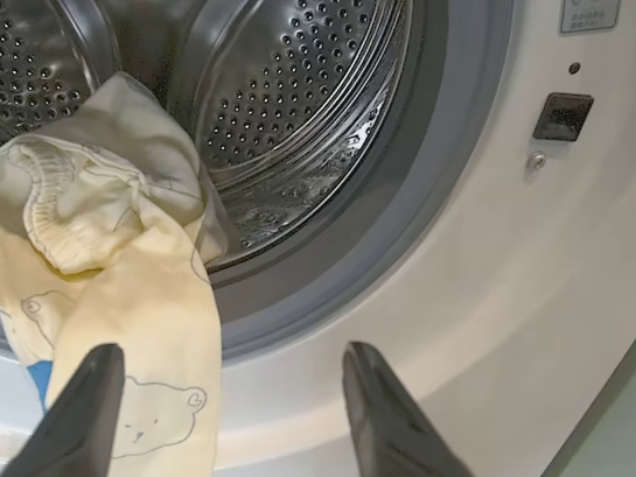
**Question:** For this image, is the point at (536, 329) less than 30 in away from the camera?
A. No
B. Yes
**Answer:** B

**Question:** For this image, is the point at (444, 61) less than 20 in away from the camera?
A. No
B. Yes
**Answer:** B

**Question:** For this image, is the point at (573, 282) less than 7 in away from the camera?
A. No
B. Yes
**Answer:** A

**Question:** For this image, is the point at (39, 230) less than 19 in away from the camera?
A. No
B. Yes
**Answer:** B

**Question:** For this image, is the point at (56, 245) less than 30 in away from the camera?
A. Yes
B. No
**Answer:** A

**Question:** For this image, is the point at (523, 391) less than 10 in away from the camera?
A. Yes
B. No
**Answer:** B

